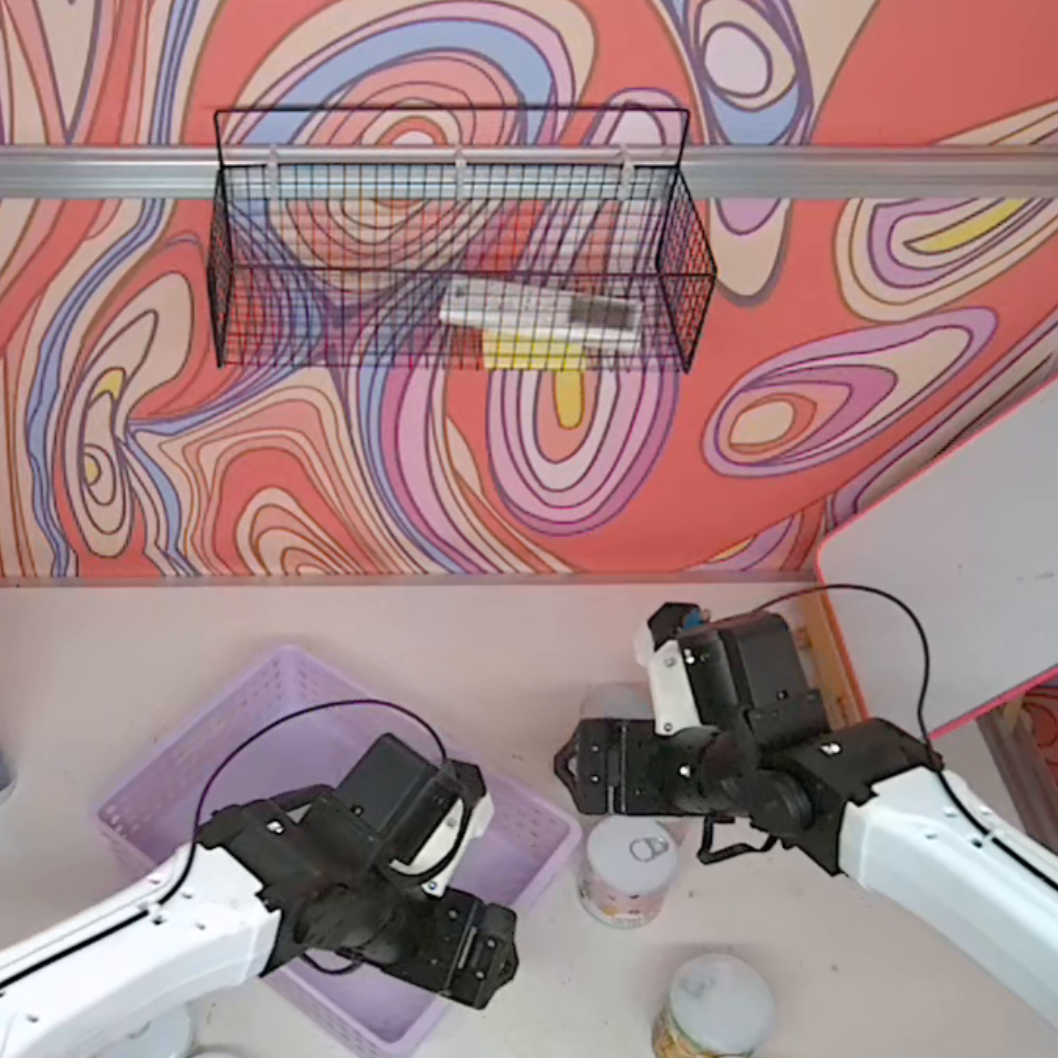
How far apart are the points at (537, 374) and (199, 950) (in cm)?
73.2
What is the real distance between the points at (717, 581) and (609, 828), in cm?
42.0
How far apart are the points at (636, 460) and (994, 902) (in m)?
0.71
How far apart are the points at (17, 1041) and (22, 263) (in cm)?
74.9
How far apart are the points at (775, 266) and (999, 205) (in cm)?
17.8
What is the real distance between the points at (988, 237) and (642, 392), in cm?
30.9
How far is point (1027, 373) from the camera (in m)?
1.08
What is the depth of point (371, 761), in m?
0.66
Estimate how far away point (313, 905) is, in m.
0.58
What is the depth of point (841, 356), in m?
1.05
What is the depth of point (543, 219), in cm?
97.7
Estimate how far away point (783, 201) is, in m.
0.96
